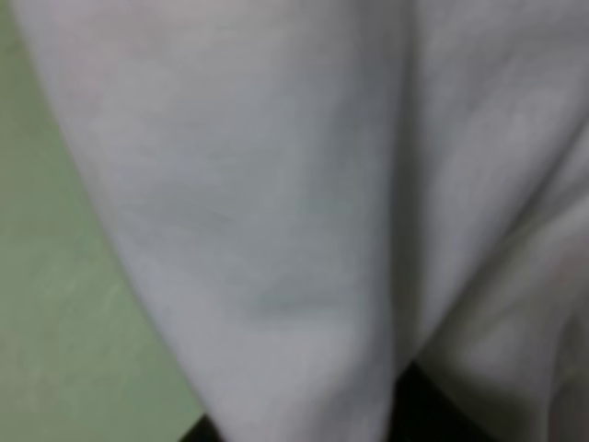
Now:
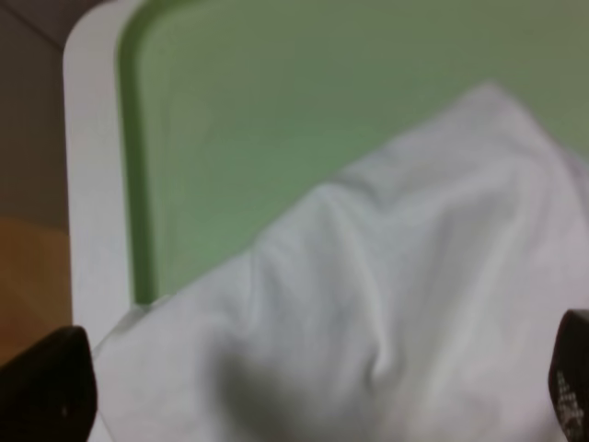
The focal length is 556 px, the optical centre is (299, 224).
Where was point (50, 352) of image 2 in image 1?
on the gripper
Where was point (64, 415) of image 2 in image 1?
on the gripper
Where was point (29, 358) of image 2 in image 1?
on the gripper
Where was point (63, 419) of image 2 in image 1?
on the gripper
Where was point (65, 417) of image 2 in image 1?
on the gripper
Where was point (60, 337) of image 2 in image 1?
on the gripper
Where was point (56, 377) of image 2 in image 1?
on the gripper
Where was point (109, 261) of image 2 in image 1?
out of view
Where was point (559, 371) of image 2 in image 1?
on the gripper
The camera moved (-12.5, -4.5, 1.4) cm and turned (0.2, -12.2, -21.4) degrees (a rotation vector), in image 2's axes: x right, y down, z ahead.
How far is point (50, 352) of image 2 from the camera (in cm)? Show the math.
In image 1: it moves with the camera, so can't triangulate
Depth by eye ≈ 10.7 cm
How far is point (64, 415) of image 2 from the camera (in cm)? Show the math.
In image 1: it moves with the camera, so can't triangulate
Depth by eye ≈ 11.0 cm
